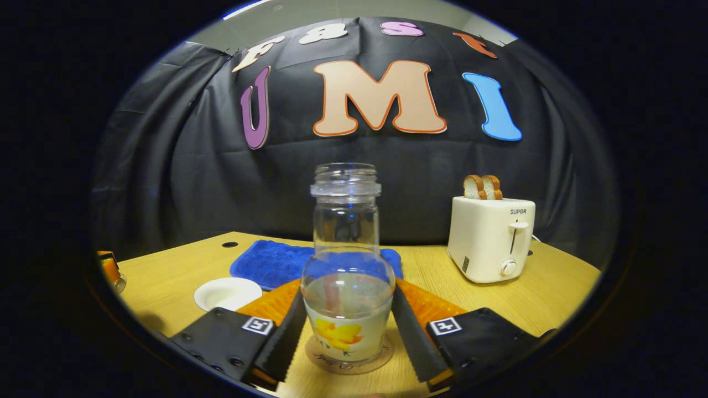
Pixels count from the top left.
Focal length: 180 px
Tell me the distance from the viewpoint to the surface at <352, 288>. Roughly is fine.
0.08 m
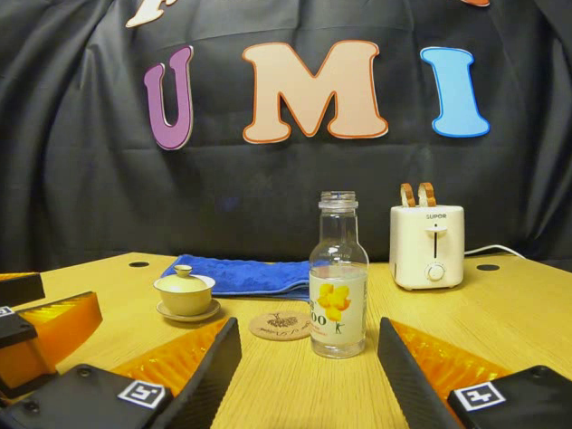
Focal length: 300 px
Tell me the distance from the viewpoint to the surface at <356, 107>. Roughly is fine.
0.66 m
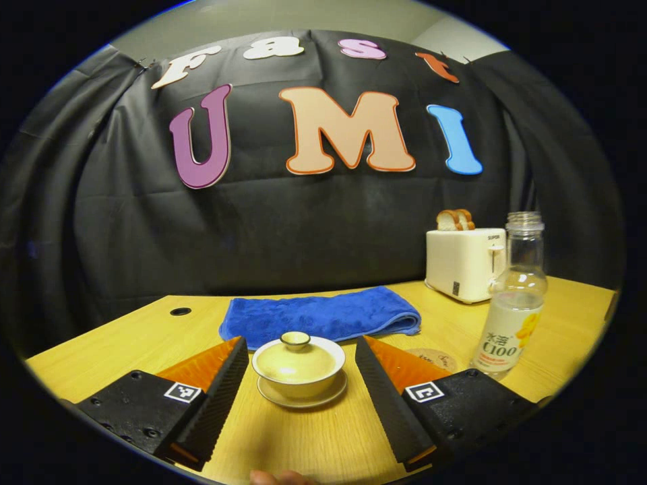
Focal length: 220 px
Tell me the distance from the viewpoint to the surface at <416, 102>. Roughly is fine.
0.52 m
